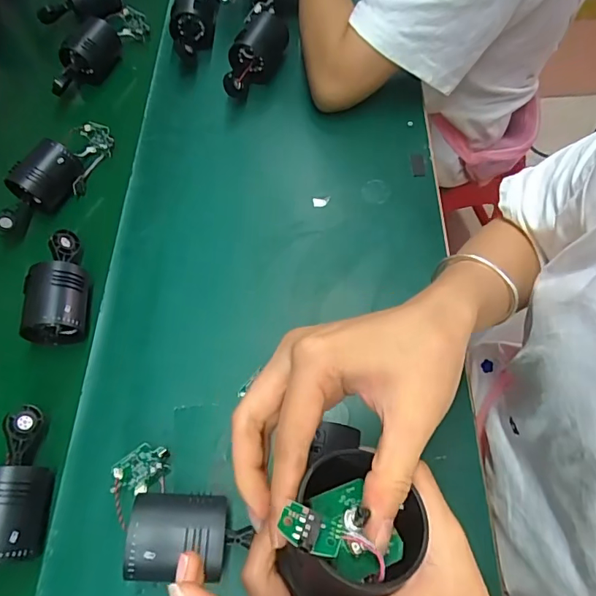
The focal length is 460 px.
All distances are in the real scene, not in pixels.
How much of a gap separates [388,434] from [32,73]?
1.214 meters

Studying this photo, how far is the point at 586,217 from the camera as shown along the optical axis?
0.901ft

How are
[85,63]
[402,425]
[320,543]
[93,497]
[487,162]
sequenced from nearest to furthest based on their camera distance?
1. [320,543]
2. [402,425]
3. [93,497]
4. [85,63]
5. [487,162]

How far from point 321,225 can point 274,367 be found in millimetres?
289

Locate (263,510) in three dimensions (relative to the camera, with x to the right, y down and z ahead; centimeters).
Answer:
(-1.6, 9.5, 21.1)

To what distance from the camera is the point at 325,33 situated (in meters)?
0.525

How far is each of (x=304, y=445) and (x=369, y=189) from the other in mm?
363

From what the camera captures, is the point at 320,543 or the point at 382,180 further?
the point at 382,180

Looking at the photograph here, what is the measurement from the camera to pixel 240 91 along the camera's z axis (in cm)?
55.9

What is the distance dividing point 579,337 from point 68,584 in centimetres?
39.7

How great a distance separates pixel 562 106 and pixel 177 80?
1.535m

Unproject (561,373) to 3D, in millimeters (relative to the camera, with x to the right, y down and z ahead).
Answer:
(145, 41, 264)

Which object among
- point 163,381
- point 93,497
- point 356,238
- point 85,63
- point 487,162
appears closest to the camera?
point 93,497

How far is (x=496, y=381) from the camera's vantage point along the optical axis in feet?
1.520

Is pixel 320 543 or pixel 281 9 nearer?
pixel 320 543

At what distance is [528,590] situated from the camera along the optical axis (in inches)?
13.73

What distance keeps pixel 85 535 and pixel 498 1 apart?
24.80 inches

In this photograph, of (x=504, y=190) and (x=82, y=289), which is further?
(x=82, y=289)

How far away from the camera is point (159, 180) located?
53.5 centimetres

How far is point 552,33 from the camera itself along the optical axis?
1.941 feet

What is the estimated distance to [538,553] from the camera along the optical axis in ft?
1.006

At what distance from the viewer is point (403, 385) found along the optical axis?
207 mm

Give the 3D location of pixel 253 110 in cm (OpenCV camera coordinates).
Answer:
(-5.7, -23.6, 56.8)
